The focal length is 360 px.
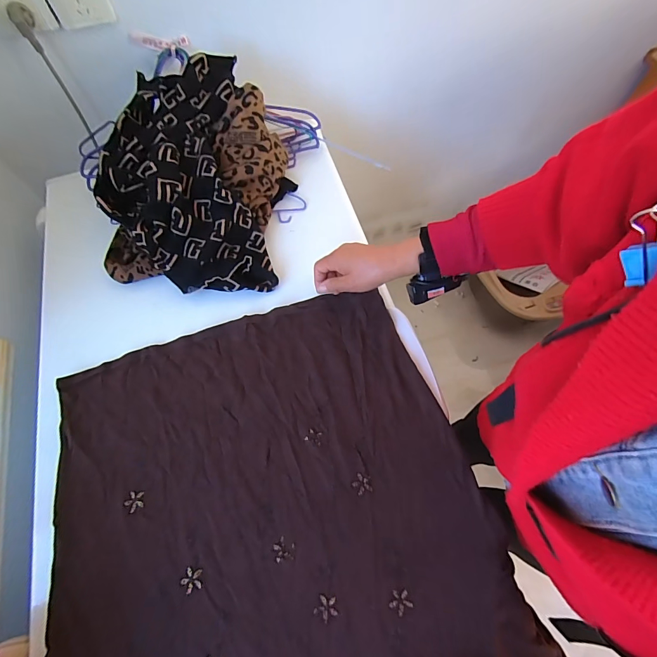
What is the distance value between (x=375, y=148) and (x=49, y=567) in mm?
1130

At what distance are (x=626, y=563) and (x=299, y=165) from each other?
2.281 feet

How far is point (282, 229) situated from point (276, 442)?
0.359 meters

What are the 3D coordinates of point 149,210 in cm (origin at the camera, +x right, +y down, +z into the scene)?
(-26.0, -17.1, 52.4)

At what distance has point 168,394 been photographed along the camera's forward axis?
51.1cm

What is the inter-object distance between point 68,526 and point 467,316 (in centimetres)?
138.5

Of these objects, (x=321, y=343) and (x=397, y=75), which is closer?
(x=321, y=343)

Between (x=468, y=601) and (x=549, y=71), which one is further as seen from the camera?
(x=549, y=71)

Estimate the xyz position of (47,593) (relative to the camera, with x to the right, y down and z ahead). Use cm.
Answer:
(-33.0, 31.2, 42.3)

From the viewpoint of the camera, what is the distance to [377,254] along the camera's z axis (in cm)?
49.0

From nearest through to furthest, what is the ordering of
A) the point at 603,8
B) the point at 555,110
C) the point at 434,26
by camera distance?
the point at 434,26 < the point at 603,8 < the point at 555,110

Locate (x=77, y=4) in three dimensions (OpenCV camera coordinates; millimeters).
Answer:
(-382, -493, 548)

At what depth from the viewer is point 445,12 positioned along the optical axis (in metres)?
0.710

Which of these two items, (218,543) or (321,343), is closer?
(218,543)

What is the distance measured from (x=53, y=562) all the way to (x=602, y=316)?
61.6 cm

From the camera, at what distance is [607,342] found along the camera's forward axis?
18.5 cm

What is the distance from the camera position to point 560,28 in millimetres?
853

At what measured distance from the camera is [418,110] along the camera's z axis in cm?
96.4

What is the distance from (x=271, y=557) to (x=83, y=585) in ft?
0.727

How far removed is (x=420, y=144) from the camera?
1069 millimetres

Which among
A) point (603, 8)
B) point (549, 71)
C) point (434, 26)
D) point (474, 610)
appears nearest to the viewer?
point (474, 610)

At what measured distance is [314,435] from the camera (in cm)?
48.4

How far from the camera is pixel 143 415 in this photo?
0.500m
